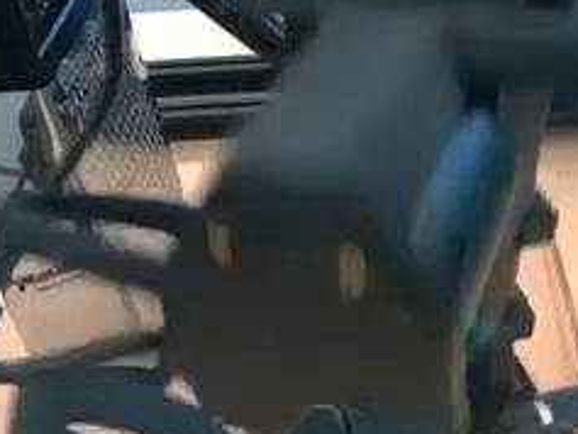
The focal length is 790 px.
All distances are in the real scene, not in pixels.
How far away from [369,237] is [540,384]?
0.947ft

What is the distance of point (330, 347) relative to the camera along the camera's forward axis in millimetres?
143

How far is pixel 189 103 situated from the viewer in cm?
56.0

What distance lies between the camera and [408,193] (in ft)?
0.43

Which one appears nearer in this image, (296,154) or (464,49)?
(296,154)

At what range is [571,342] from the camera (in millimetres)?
399

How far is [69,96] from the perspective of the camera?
30.8 cm

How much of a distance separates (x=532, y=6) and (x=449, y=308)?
0.209 feet

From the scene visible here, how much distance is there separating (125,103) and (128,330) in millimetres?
106

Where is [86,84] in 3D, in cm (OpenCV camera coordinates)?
(-8.1, -5.3, 32.4)

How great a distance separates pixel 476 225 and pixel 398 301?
24mm

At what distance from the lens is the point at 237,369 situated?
156 mm

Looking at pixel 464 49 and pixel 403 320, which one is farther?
pixel 464 49

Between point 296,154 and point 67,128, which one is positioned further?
point 67,128

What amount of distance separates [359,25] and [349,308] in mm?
55

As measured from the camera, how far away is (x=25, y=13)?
0.902 ft

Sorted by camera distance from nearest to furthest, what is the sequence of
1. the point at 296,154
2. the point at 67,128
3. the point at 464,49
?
the point at 296,154
the point at 464,49
the point at 67,128

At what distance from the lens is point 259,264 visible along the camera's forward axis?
139 mm

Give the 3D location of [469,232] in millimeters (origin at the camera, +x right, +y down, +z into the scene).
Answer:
(32, 3, 142)

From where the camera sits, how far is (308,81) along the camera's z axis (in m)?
0.14

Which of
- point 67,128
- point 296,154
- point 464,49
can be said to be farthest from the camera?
point 67,128

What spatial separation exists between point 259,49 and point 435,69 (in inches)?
14.60

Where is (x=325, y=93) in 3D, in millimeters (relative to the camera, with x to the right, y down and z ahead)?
(6, -21, 138)
